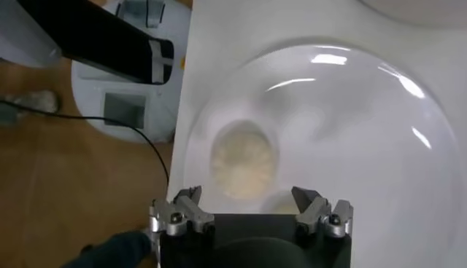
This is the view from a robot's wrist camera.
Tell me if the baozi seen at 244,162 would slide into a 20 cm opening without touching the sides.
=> Yes
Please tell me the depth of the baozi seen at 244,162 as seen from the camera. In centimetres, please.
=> 31.1
